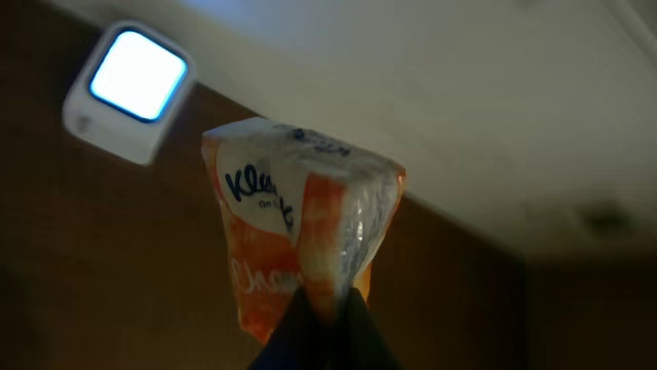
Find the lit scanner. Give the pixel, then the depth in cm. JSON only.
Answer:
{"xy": [128, 90], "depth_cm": 34.4}

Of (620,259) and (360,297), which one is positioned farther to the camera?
(620,259)

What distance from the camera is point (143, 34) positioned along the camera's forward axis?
351mm

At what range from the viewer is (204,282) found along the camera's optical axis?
0.396 meters

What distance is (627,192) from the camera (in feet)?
1.511

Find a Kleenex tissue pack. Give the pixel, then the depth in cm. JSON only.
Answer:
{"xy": [303, 207], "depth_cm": 8.4}

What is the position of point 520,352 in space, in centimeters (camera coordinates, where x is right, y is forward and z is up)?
(38.8, 65.5, -33.4)

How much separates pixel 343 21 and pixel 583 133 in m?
0.309

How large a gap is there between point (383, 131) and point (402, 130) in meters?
0.027

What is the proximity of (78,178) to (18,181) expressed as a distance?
4.9 centimetres

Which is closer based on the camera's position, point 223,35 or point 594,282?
point 223,35

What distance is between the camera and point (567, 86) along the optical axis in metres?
0.337

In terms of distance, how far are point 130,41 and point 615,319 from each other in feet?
2.788

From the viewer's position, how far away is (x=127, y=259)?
0.362 meters

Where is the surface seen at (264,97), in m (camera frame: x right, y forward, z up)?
(-0.086, 0.467, 0.121)

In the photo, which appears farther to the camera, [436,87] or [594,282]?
[594,282]

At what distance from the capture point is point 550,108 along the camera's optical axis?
14.44 inches

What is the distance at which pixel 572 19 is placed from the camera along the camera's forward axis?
278 millimetres

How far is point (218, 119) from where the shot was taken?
0.465 metres
